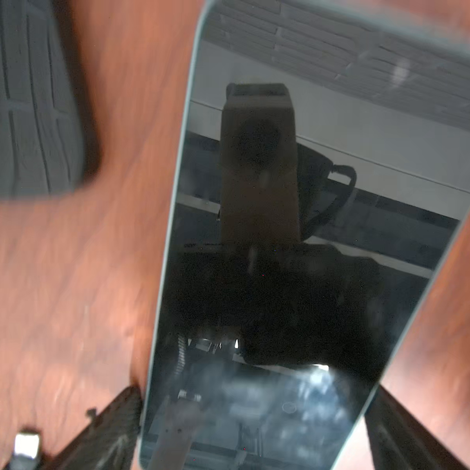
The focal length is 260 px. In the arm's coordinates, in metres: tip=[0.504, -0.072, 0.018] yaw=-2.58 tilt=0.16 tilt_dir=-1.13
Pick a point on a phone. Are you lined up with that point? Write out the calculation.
Phone: at (349, 118)
Spot straight below the gripper: (254, 390)
Error right in the picture ≈ 0.023 m
Error up in the picture ≈ 0.084 m
Picture right, in the arm's axes = (cos(yaw), sin(yaw)) = (cos(-2.58), sin(-2.58)) = (-0.846, -0.533)
Picture up, in the arm's axes = (-sin(yaw), cos(yaw)) = (0.533, -0.846)
Move = error right * picture right + error up * picture up = 0.023 * (-0.846, -0.533) + 0.084 * (0.533, -0.846) = (0.025, -0.083) m
Target = tip + move = (0.504, -0.072) + (0.025, -0.083) = (0.529, -0.155) m
Length of the move = sqrt(0.025^2 + (-0.083)^2) = 0.087 m
Lined up (within 0.02 m)? 0.087 >= 0.02, so no
